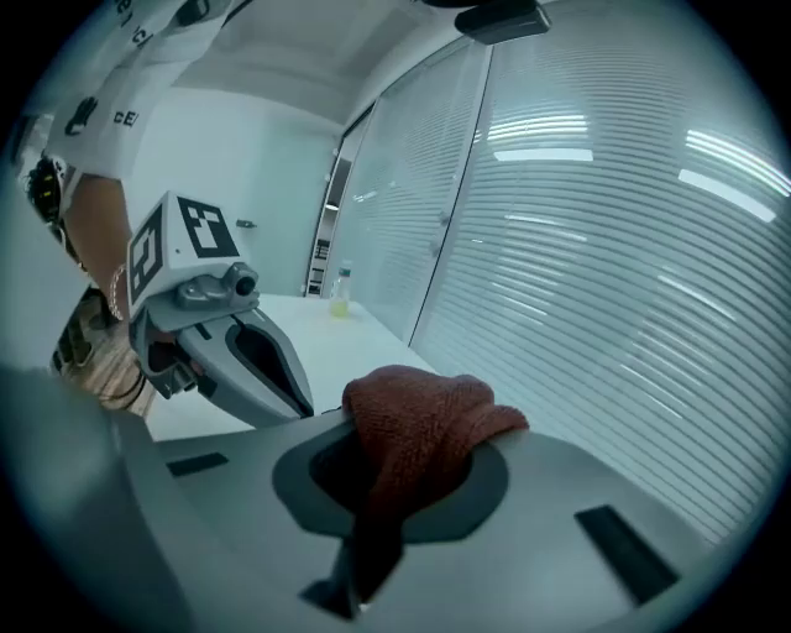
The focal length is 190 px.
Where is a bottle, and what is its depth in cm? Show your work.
Position in the image: (341, 288)
Opposite edges: (337, 317), (343, 262)
Apparent span = √((343 − 337)² + (317 − 262)²) = 55 px
True span ≈ 18.4 cm
Distance from the camera = focal length × true span ÷ apparent span = 190 × 18.4 ÷ 55 = 63.6 cm
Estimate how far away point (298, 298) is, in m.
0.710
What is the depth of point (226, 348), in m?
0.103
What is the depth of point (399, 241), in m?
0.642
